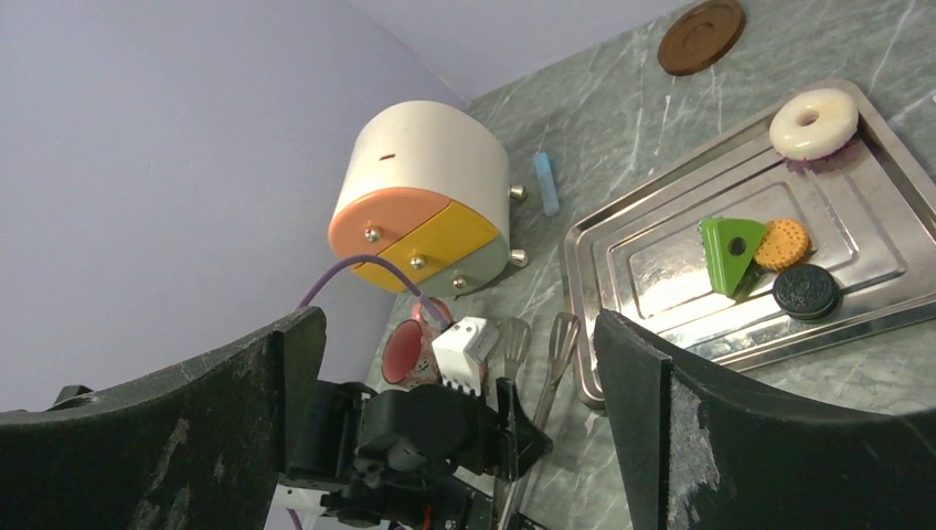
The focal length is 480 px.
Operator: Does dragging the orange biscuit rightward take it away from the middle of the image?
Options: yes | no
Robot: yes
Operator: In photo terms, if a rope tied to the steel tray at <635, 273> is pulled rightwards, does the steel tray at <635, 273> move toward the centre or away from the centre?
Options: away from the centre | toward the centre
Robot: away from the centre
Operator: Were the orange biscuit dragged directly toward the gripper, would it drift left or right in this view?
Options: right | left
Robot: left
